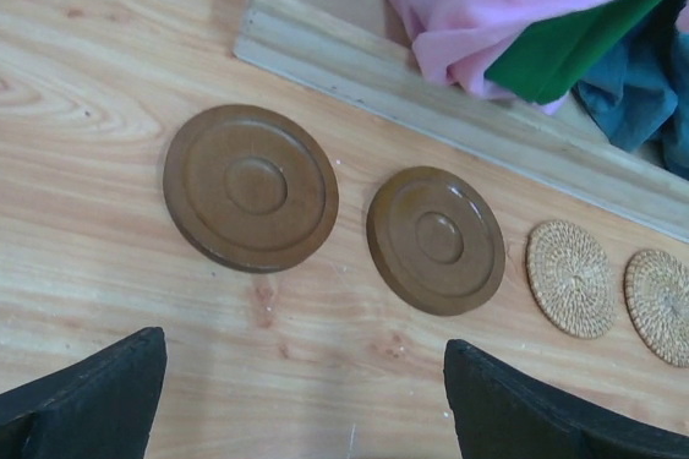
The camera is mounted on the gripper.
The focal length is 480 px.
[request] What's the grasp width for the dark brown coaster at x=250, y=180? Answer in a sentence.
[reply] My estimate is 10.8 cm.
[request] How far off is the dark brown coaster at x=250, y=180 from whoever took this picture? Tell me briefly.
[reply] 29.5 cm or so.
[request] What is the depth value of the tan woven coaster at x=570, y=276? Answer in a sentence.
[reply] I'd estimate 37.9 cm.
